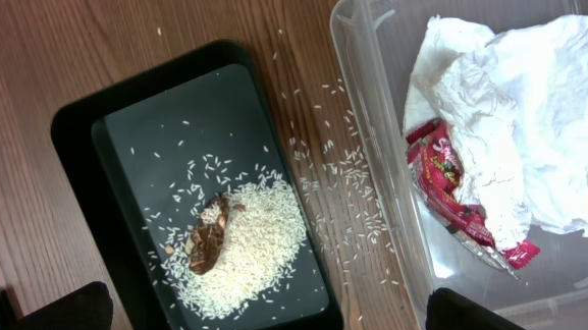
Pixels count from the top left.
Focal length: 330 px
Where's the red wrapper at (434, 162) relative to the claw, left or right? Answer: right
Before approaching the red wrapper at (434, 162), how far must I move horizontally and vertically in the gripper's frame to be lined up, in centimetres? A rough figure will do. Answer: 13 to the right and 3 down
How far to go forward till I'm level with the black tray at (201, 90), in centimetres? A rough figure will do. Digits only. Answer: 24
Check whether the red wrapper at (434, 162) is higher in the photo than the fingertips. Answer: yes
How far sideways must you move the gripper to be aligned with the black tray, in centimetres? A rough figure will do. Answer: 6 to the left
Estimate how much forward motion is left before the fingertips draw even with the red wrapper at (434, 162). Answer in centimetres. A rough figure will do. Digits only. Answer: 18
